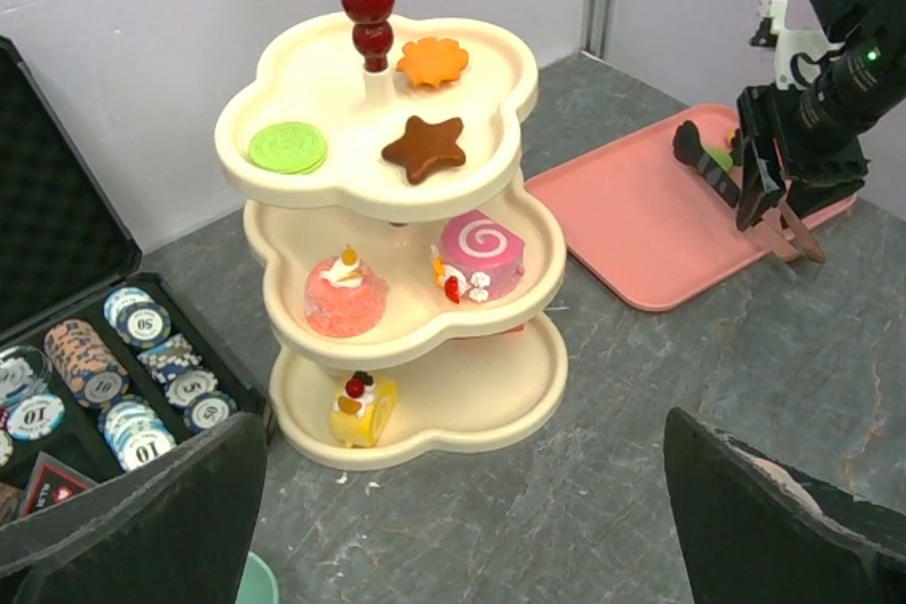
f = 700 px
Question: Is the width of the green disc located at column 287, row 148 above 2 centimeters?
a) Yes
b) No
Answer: a

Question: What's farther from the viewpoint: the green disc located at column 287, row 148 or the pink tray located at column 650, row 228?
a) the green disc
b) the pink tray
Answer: b

